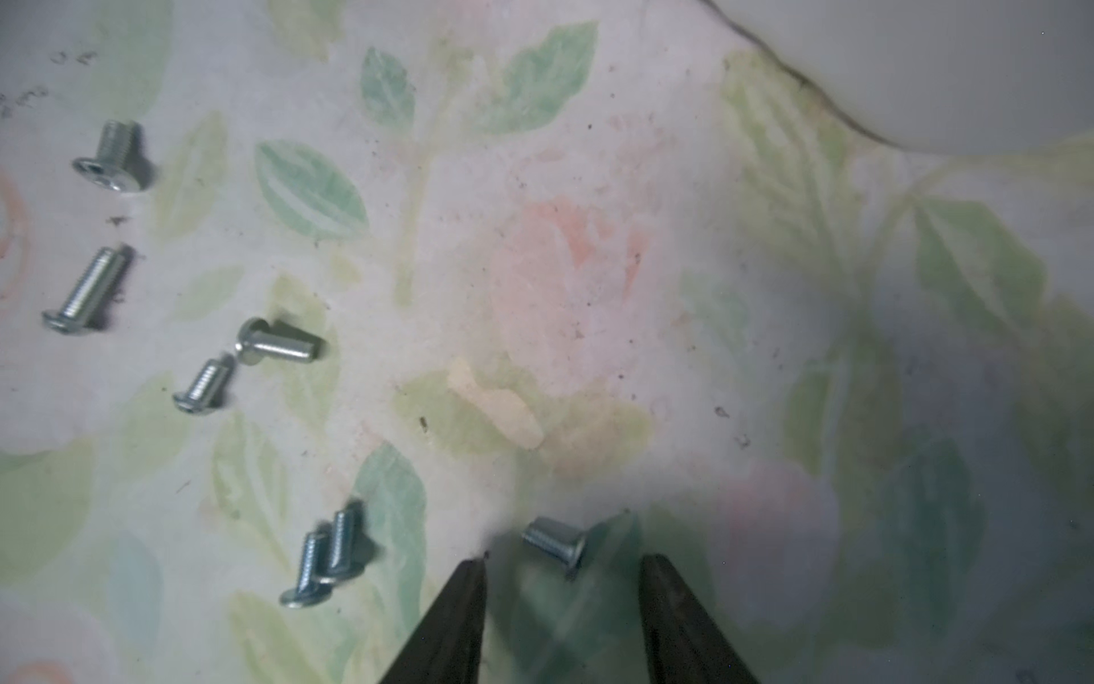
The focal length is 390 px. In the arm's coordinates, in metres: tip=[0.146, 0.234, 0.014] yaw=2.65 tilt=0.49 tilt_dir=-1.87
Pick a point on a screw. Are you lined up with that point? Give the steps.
Screw: at (256, 343)
Spot straight below the gripper: (553, 562)
Error right in the image: about -0.077 m
Error up in the image: about 0.052 m
Image right, in the arm's axes = (cos(yaw), sin(yaw)) = (cos(2.65), sin(2.65)) = (-0.882, 0.472)
Image up, in the arm's axes = (-sin(yaw), cos(yaw)) = (-0.472, -0.882)
Move = error right * image right + error up * image up = -0.077 * (-0.882, 0.472) + 0.052 * (-0.472, -0.882) = (0.043, -0.082) m
Target = tip + move = (0.146, 0.234) + (0.043, -0.082) = (0.189, 0.152) m
Length of the move = sqrt(0.043^2 + (-0.082)^2) = 0.093 m
Lined up (within 0.02 m)? 0.093 >= 0.02, so no
